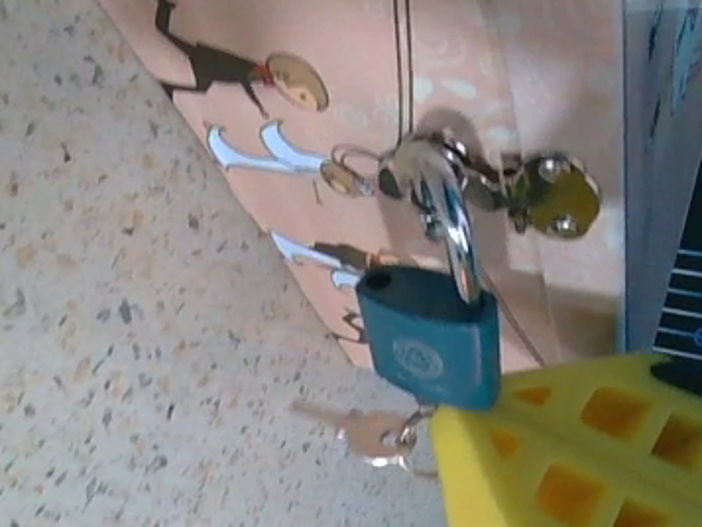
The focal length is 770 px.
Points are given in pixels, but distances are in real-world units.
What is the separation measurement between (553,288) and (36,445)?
0.317 ft

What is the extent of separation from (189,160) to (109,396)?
52 mm

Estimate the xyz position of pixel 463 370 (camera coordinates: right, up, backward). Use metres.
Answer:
(0.019, -0.019, -0.133)

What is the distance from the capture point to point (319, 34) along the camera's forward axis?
0.111 metres

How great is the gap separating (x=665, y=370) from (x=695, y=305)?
2.012ft

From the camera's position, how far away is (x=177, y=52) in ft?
0.430

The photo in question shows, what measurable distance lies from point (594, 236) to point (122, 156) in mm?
85

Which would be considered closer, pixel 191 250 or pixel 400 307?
pixel 400 307

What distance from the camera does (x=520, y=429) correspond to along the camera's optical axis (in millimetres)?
139

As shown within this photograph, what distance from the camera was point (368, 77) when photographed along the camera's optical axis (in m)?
0.113

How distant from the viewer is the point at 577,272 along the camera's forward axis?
13.0cm

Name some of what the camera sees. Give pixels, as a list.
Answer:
- small silver key (360, 433)

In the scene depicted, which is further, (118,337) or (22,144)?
(118,337)

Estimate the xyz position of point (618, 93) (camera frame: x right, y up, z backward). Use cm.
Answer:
(3.3, 2.1, -9.8)

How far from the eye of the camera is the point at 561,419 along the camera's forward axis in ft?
0.459

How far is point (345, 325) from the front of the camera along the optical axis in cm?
22.1

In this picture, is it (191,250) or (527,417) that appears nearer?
(527,417)

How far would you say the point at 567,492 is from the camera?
133mm
